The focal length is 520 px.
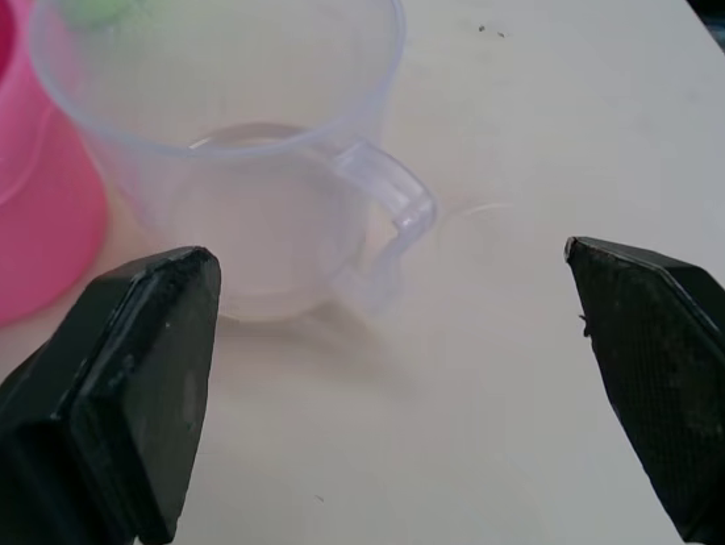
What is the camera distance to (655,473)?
7.3 cm

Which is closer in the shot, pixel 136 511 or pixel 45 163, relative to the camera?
pixel 136 511

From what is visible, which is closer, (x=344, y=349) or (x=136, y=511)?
(x=136, y=511)

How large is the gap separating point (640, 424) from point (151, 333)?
7.0 centimetres

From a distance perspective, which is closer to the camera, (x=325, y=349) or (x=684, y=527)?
(x=684, y=527)

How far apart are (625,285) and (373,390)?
129 mm

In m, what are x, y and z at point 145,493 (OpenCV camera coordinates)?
(-0.027, 0.027, 0.064)

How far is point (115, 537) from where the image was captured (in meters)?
0.063

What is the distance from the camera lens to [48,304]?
19.9cm

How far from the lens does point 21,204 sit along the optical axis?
151 millimetres

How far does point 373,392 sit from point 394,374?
0.035 ft

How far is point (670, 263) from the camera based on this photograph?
0.244 ft

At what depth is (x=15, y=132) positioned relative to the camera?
135mm

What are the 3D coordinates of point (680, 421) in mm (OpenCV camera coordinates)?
(42, 20, 67)

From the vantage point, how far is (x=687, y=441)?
66 mm

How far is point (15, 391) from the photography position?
5.7cm

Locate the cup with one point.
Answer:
[236,158]
